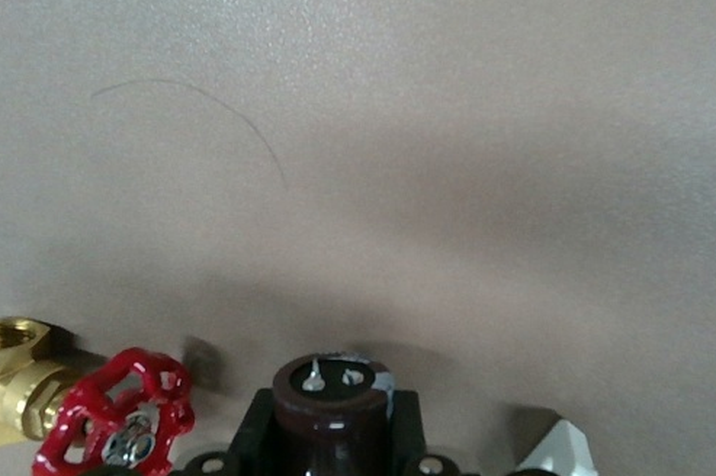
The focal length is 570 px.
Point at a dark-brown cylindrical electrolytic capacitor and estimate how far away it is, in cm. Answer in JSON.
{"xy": [331, 396], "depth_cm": 13.5}
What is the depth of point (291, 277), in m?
0.17
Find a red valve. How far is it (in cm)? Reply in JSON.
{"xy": [128, 430], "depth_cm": 15.7}
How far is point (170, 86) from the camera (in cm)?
16.5
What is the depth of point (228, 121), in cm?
16.4
